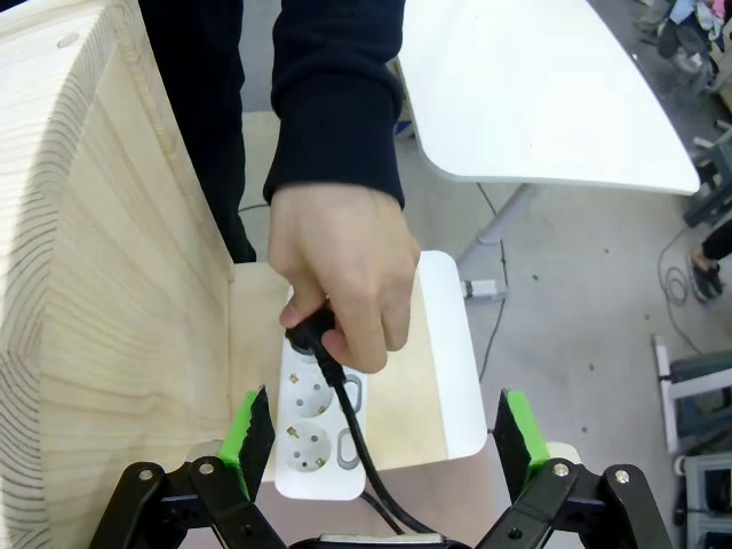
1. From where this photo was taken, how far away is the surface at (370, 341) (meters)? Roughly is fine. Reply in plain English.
Maybe 0.21 m.
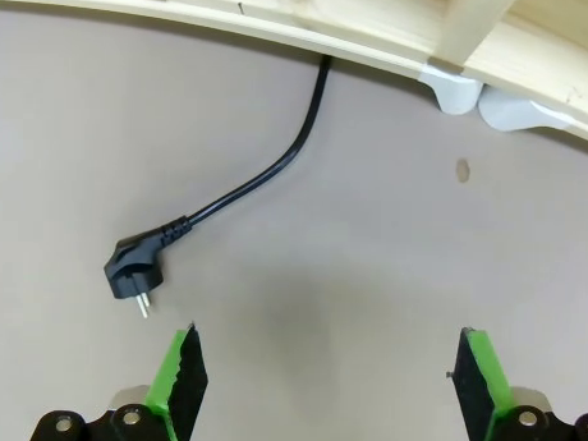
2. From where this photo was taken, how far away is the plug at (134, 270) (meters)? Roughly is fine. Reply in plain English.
Maybe 0.29 m.
